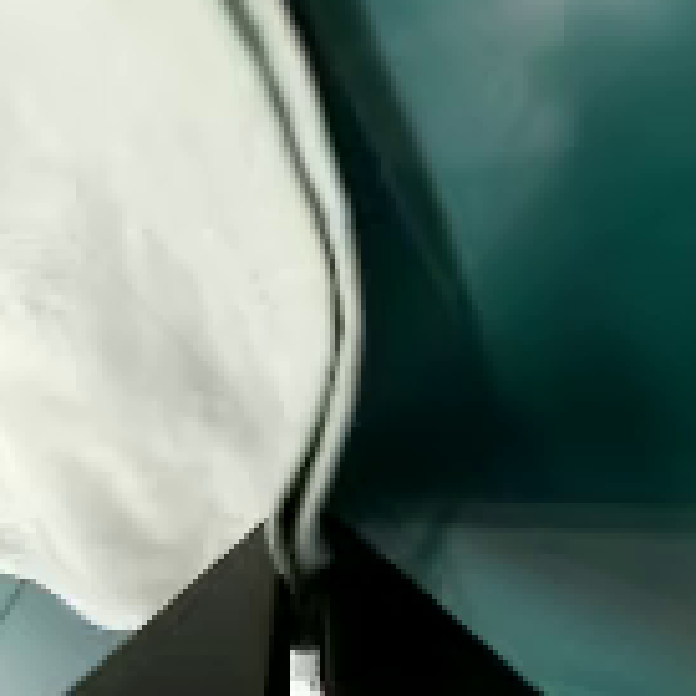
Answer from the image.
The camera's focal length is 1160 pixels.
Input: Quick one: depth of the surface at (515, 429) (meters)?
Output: 0.157 m
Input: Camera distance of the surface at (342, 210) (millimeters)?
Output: 148 mm
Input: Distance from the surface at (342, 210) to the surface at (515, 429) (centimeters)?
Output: 3.7 cm
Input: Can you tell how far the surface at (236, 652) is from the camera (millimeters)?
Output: 119 mm
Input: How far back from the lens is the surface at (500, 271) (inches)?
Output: 5.7 in
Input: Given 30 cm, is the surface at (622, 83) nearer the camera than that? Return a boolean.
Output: true
